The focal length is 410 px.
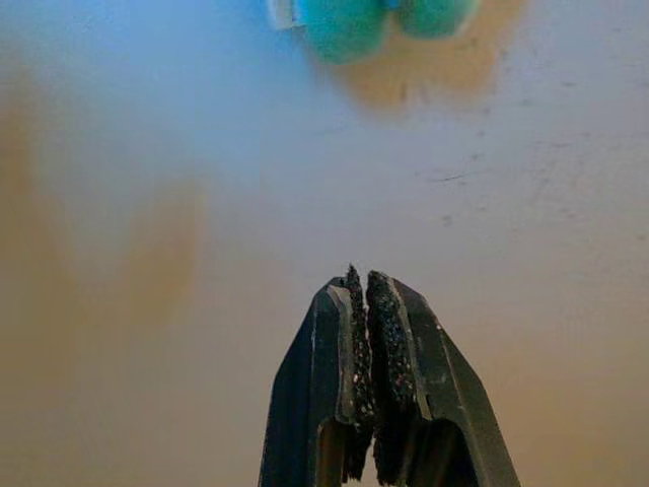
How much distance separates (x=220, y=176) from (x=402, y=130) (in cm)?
8.2

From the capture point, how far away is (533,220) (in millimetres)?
202

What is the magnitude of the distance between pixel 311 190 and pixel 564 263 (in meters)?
0.140

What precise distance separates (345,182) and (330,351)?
0.121 metres

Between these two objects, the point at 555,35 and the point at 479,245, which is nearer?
the point at 555,35

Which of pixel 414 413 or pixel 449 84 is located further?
pixel 449 84

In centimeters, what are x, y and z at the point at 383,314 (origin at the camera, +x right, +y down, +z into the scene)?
(1.3, 1.6, 8.9)

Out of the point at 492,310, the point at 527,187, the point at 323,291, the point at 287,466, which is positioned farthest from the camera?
the point at 492,310

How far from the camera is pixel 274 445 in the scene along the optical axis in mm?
65

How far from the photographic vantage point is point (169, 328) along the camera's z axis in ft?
0.736

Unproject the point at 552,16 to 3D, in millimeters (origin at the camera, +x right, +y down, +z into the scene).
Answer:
(86, -84, 155)

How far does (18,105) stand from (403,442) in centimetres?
18.4

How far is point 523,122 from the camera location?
0.579ft

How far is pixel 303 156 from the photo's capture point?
0.180 meters

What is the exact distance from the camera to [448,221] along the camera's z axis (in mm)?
200

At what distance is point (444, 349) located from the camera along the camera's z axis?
0.261ft

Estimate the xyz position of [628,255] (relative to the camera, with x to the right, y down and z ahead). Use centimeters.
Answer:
(16.0, 0.9, 21.6)

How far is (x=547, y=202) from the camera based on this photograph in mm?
197

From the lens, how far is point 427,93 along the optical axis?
16.8cm

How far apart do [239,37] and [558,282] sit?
19.9 cm

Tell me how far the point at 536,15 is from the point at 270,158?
0.117m

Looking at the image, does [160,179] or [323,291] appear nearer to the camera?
[323,291]

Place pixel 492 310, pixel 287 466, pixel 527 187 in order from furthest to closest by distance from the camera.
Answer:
pixel 492 310, pixel 527 187, pixel 287 466
